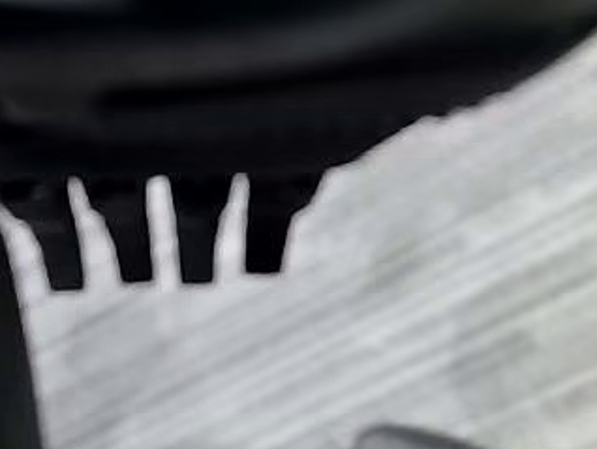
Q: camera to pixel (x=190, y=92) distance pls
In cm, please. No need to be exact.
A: 6
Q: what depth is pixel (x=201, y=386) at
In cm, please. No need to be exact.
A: 62
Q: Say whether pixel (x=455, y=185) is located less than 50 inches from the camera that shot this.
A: Yes.
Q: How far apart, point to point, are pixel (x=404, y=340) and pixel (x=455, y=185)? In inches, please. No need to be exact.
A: 7
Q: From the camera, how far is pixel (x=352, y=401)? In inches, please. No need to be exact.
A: 24
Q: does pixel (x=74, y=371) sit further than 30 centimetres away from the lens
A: Yes.
